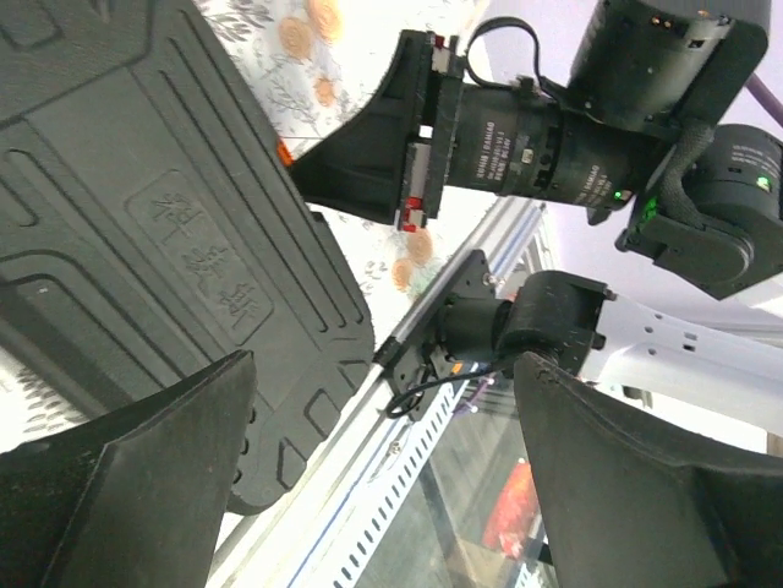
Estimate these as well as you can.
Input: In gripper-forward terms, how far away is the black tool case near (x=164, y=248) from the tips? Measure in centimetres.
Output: Around 5.9 cm forward.
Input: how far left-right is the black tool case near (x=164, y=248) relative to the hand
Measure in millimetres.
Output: Maybe 90 mm to the left.
